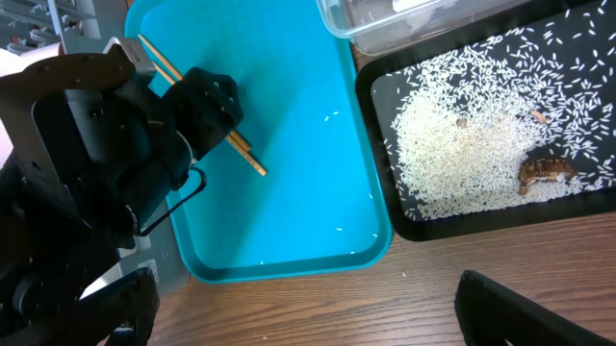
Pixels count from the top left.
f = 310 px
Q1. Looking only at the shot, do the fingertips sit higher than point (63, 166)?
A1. no

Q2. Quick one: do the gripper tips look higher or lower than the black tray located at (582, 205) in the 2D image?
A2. lower

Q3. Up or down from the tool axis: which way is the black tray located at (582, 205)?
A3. down

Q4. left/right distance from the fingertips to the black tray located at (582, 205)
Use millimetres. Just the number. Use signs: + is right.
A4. 250

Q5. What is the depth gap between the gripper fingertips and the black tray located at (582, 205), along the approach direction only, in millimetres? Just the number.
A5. 172

